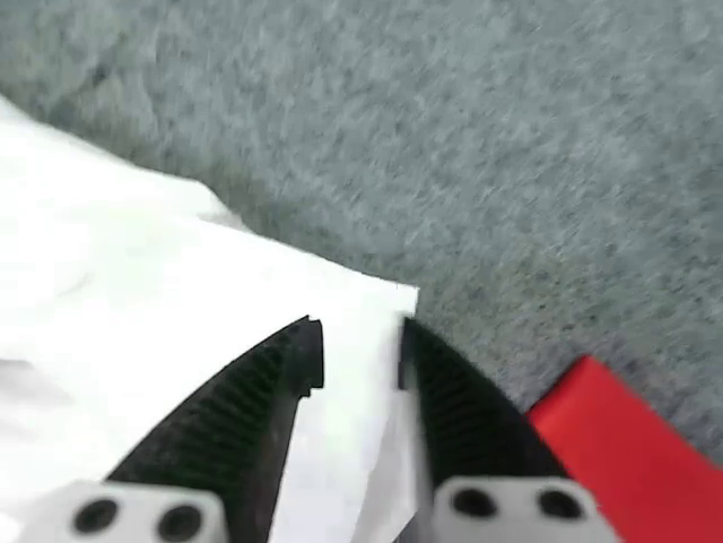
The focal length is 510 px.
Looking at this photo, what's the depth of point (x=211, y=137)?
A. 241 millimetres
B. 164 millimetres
B. 164 millimetres
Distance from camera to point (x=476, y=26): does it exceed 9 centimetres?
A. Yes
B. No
A. Yes
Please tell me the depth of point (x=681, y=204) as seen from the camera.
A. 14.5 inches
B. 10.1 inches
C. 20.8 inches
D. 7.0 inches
D. 7.0 inches
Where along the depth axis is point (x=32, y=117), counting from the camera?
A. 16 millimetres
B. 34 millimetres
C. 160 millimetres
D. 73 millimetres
C. 160 millimetres
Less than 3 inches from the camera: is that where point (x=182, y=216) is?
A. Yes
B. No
B. No
